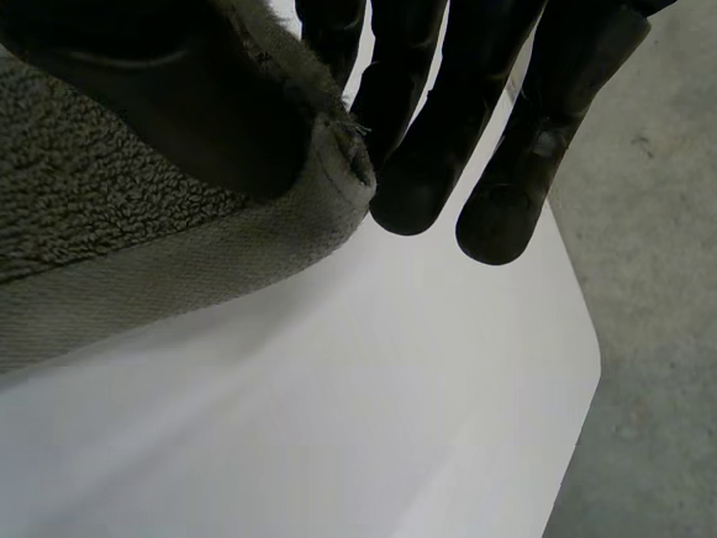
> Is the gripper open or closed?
Partly closed, around the cloth's edge.
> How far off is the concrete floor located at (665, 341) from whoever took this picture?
Roughly 22.1 in
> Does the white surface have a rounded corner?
Yes, it does.
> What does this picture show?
A black robotic hand holds the edge of a grey-brown towel-like cloth over a smooth white surface, with a grey floor off to the right.
